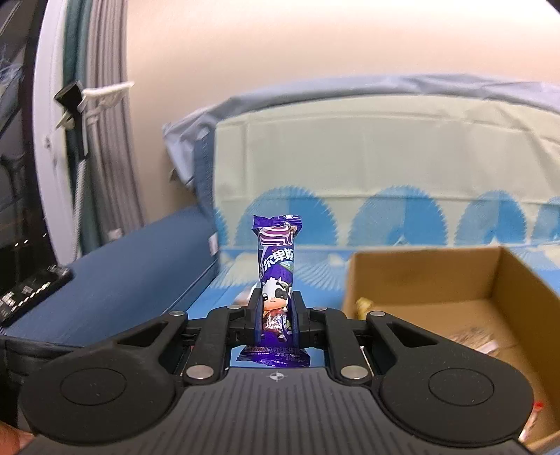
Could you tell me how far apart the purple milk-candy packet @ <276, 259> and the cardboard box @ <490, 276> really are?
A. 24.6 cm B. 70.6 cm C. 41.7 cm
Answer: C
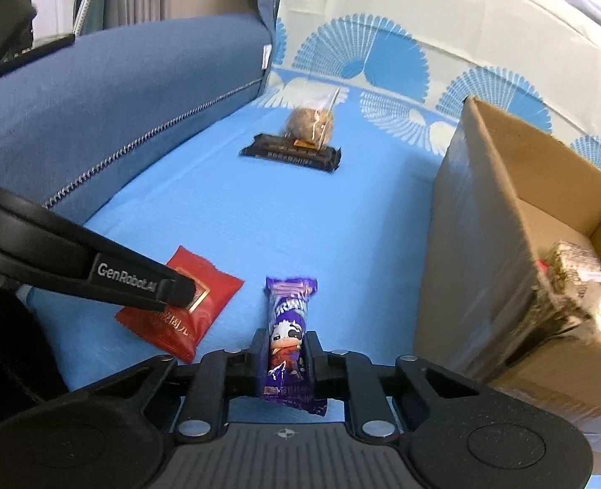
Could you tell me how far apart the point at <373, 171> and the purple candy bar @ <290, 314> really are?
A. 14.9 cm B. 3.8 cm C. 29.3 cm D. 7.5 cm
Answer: C
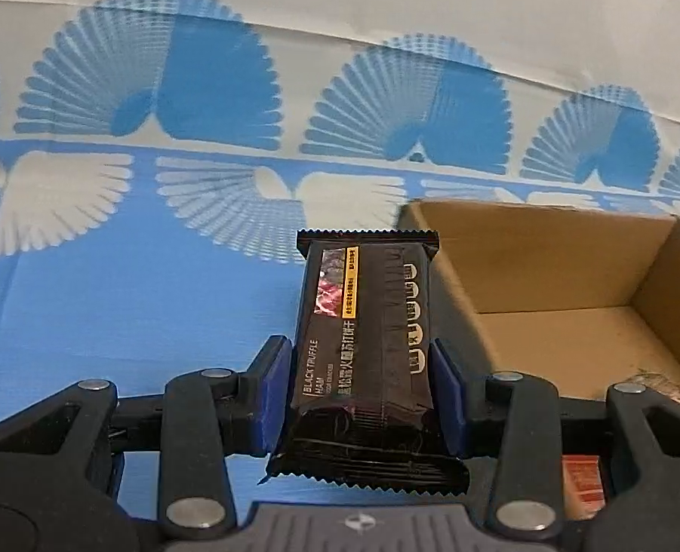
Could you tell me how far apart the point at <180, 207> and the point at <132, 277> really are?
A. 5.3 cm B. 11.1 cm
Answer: B
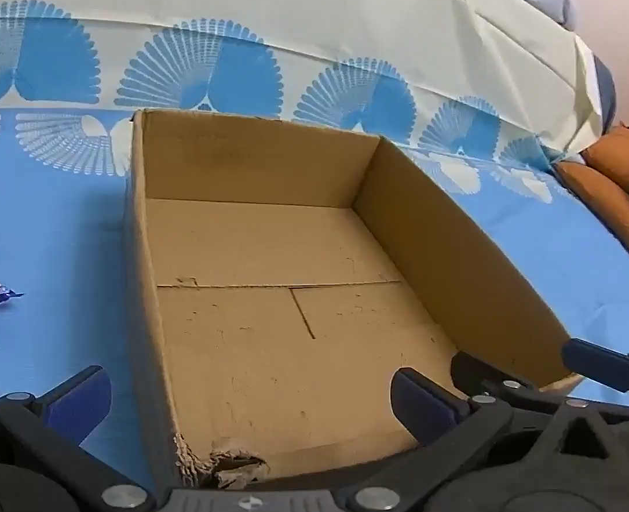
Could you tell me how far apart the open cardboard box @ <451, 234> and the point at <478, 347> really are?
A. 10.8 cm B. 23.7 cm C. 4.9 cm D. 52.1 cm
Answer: A
